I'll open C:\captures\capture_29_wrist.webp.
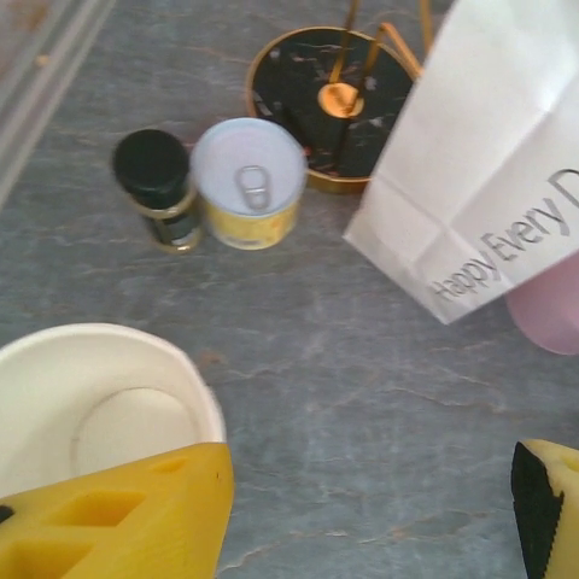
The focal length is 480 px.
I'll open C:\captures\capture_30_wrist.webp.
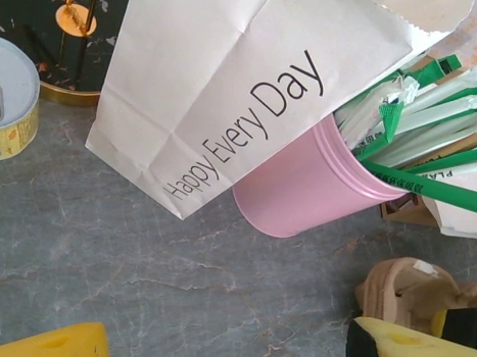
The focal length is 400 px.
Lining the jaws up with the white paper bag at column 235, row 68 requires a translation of 5mm to the right and 40mm up.
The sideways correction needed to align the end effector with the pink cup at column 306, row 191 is 65mm to the right.
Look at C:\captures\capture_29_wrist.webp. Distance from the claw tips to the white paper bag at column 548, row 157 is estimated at 163mm.
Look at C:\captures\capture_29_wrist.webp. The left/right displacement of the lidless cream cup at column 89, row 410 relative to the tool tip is 145mm to the left.
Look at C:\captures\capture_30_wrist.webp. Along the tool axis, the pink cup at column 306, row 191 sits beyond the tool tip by 222mm.
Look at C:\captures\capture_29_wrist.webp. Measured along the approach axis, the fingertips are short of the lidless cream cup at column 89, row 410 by 123mm.
